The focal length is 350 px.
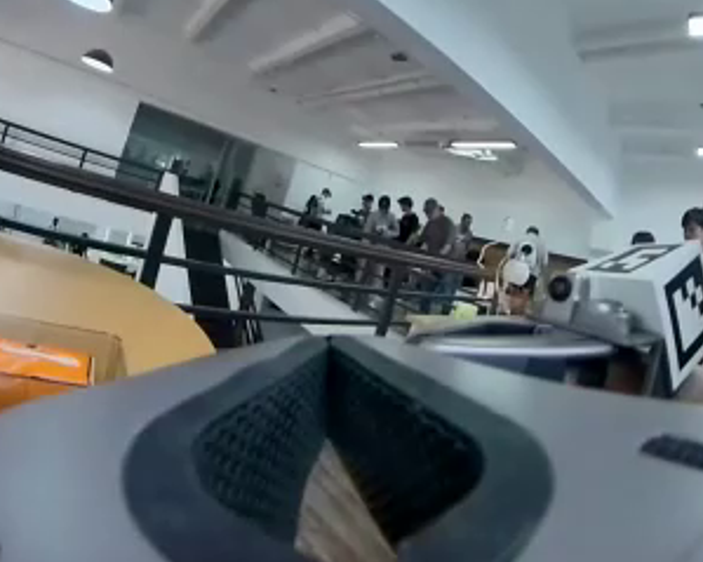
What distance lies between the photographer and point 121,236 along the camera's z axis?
4.782 metres

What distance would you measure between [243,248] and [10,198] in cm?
365.7

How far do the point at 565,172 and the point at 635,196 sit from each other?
7.407 feet

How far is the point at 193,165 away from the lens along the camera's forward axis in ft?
17.648

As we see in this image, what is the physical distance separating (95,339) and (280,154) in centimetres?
585.8

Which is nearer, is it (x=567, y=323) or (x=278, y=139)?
(x=567, y=323)

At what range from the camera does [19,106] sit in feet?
11.654

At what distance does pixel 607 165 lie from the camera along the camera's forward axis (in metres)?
3.639

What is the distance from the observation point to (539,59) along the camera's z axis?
2.169 m

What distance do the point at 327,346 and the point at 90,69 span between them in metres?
6.296

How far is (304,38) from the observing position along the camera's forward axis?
3.835m

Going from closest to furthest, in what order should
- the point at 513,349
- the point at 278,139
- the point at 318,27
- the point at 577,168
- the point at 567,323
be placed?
the point at 513,349, the point at 567,323, the point at 577,168, the point at 318,27, the point at 278,139

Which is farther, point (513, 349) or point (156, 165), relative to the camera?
point (156, 165)

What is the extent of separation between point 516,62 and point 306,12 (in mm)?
2676

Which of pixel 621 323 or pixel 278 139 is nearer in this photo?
pixel 621 323

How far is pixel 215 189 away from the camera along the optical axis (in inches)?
224.42

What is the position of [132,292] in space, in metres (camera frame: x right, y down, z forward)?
(-0.510, 0.052, 0.773)

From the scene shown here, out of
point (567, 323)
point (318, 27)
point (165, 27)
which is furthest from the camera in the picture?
point (165, 27)

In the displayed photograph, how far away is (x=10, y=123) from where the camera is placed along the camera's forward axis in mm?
3513

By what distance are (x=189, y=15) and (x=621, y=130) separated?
6122mm

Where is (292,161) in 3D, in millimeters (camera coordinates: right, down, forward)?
(-1016, -2040, 5818)

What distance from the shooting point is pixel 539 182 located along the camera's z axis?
484.8 centimetres

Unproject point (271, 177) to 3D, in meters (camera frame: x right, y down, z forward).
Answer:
(-1.405, -1.772, 5.926)
